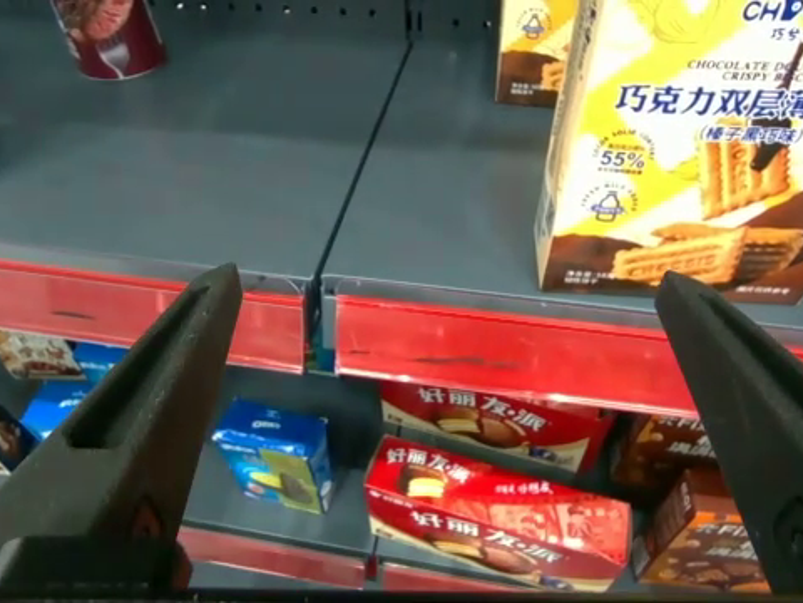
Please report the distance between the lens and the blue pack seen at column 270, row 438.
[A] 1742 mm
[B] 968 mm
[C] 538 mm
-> [C]
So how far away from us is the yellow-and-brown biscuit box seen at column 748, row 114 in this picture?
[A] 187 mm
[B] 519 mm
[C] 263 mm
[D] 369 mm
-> [A]
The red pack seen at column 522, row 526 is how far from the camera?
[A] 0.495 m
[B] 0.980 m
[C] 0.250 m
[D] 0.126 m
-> [A]
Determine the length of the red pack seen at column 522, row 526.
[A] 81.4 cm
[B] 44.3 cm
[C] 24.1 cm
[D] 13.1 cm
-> [C]
